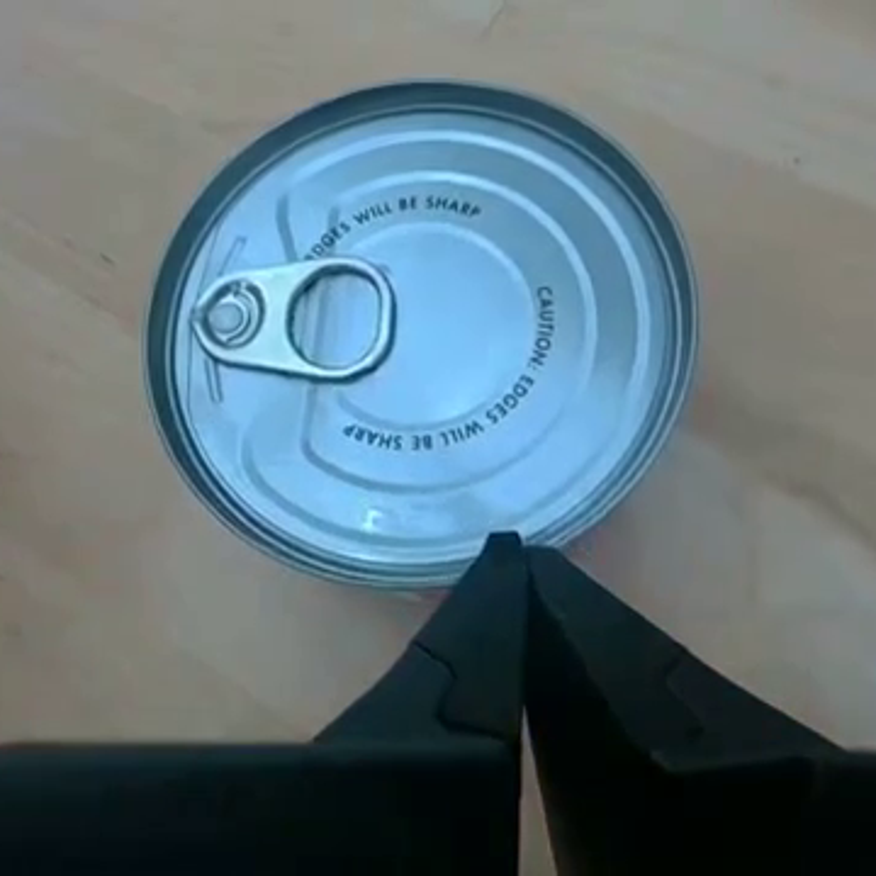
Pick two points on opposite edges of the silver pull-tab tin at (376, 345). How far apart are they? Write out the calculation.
Physical size ≈ 8.5 cm
Endpoints: (155, 421), (680, 242)
Apparent size = √((680 − 155)² + (421 − 242)²) = 555 px
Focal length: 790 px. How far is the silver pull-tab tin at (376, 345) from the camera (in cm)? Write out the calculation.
Distance = focal length × physical size / apparent size = 790 × 8.5 / 555 = 12.1 cm
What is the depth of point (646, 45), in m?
0.163
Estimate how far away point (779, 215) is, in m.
0.151
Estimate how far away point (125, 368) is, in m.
0.154
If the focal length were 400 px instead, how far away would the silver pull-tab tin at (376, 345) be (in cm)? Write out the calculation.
Distance = focal length × physical size / apparent size = 400 × 8.5 / 555 = 6.1 cm
